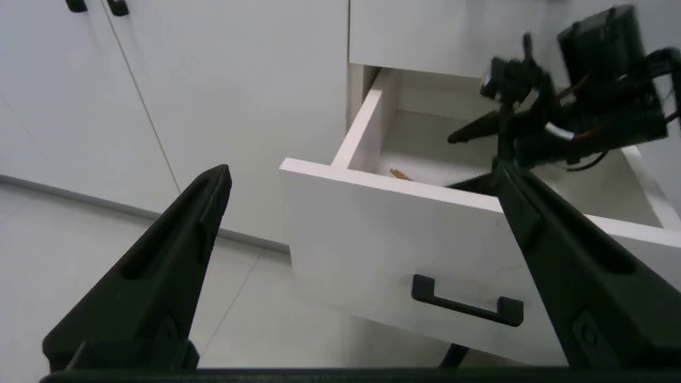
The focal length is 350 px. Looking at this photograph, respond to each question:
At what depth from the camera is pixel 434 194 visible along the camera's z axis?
0.288m

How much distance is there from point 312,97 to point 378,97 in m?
0.102

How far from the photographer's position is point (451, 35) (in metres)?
0.416

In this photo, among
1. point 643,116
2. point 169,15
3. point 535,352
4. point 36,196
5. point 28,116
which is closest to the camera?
point 643,116

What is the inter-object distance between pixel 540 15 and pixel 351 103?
0.816ft

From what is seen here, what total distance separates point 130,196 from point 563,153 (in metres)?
0.829

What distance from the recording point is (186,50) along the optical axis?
522mm

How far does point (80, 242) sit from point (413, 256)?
87.3cm

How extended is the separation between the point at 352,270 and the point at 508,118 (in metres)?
0.228

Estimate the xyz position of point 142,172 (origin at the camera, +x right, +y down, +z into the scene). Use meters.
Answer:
(-0.414, -0.055, 0.727)

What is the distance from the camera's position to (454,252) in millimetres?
315

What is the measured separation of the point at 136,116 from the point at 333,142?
1.230 feet

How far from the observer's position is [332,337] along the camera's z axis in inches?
27.49

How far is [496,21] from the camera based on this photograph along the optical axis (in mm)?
395

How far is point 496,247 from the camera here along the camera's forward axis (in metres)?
0.299

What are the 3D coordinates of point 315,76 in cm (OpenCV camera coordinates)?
(-3.4, -17.4, 49.3)

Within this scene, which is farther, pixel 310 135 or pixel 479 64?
pixel 310 135

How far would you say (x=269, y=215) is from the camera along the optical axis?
0.701m

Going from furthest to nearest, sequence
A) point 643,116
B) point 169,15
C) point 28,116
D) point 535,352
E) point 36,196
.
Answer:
point 36,196, point 28,116, point 169,15, point 535,352, point 643,116

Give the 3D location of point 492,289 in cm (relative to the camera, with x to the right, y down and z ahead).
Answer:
(14.5, 8.7, 33.2)

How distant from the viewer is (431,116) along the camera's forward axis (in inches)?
25.96

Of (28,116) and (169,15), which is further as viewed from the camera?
(28,116)

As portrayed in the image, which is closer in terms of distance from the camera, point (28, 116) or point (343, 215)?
point (343, 215)
